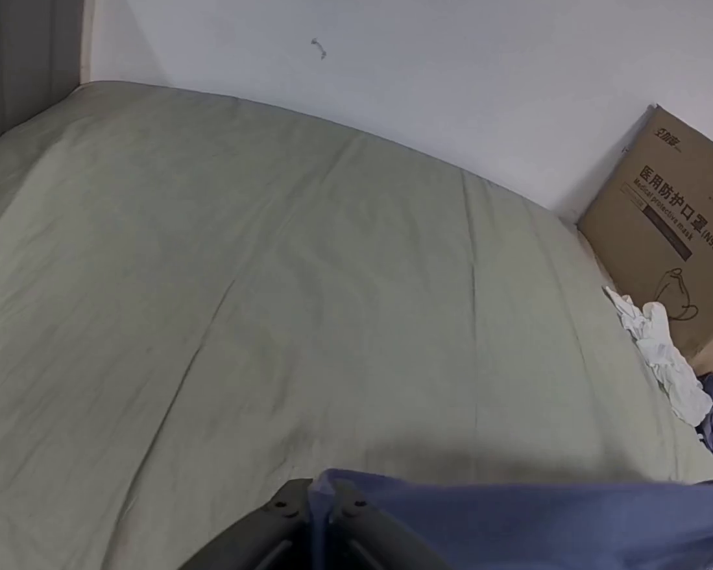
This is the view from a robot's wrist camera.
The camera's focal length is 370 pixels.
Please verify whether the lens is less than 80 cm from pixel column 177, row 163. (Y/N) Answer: Y
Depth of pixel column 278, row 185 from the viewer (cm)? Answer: Pixel column 278, row 185 sits about 53.5 cm away.
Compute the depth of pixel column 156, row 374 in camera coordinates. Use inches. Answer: The camera is 10.2 in from pixel column 156, row 374.
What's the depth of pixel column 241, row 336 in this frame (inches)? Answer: About 12.5 in.
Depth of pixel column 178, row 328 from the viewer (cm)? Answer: I'd estimate 29.9 cm.
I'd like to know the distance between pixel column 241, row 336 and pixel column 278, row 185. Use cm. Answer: About 29.3 cm apart.
